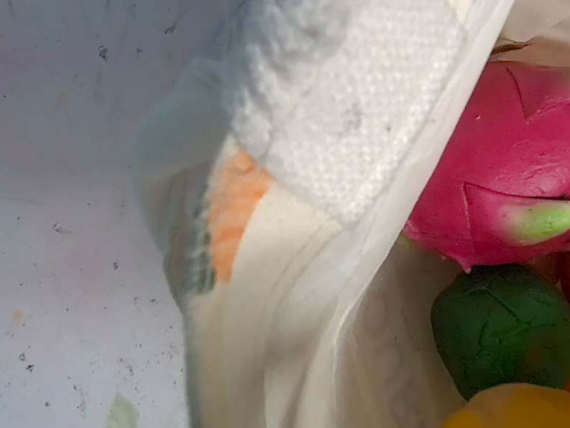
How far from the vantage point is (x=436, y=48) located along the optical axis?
7.2 cm

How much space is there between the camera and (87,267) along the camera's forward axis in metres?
0.29

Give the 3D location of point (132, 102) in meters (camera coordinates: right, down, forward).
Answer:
(-0.090, -0.064, 0.308)

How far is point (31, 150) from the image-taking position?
29.8cm

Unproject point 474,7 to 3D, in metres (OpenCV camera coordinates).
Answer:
(0.031, -0.031, 0.074)

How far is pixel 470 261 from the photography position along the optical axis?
0.19 metres

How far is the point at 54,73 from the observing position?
305mm

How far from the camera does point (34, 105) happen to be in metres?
0.30

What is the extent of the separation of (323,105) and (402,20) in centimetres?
1.7

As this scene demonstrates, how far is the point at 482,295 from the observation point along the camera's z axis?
197 mm

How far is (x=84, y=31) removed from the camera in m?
0.31

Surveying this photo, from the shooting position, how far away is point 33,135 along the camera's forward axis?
0.981ft

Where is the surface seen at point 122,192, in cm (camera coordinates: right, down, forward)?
(-9.2, -1.3, 30.0)
